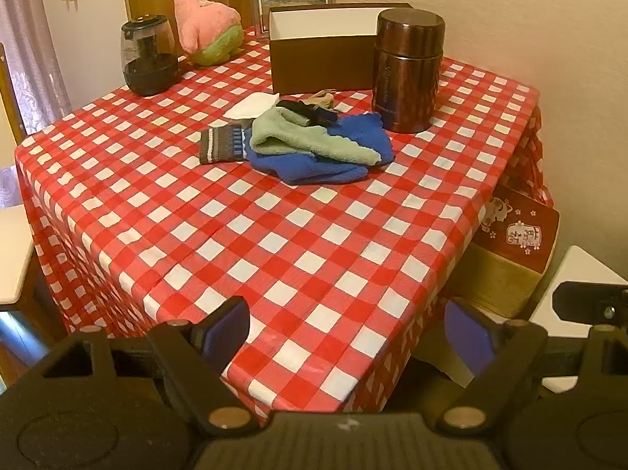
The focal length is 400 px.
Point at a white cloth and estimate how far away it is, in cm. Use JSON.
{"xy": [252, 106], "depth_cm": 62.6}
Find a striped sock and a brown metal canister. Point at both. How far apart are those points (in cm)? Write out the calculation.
Striped sock: pixel (222, 144), depth ≈ 60.1 cm
Brown metal canister: pixel (408, 70), depth ≈ 58.9 cm
Offset across the image ≈ 30.9 cm
Depth offset = 60.1 - 58.9 = 1.2 cm
Total distance = sqrt(offset across the image^2 + depth offset^2) = sqrt(30.9^2 + 1.2^2) = 30.9 cm
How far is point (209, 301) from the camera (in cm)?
40.6
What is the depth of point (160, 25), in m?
0.701
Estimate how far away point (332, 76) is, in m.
0.745
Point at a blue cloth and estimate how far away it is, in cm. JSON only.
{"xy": [330, 164], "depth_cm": 55.9}
